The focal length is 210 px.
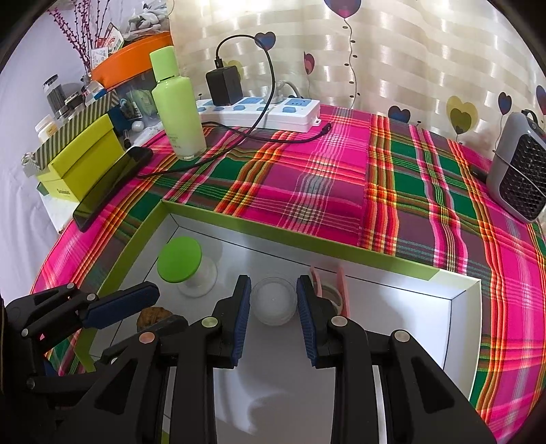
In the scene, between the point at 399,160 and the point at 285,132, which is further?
the point at 285,132

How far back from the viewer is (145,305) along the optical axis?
0.112 meters

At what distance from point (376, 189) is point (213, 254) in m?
0.158

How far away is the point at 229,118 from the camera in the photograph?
28.2cm

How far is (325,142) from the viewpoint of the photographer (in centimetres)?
24.0

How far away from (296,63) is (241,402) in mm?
481

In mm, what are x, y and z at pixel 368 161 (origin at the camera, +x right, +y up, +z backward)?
(109, 76, -210)

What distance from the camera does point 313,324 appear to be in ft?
0.256

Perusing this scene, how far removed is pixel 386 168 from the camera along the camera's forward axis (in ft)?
0.659

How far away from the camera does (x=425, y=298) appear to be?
0.368 feet

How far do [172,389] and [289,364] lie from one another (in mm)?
81

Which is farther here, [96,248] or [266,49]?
[266,49]

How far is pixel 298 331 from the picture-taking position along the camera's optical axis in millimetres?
117

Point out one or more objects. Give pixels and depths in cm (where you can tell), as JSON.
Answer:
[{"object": "pink tape roll", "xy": [332, 290], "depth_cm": 12.1}, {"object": "small clear jar", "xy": [273, 300]}]

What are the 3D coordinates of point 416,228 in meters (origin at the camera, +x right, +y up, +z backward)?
(0.123, 0.001, -0.148)

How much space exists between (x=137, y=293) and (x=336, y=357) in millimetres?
116

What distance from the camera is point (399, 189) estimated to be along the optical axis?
0.591 ft

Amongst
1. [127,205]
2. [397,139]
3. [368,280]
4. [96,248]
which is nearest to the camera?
[368,280]
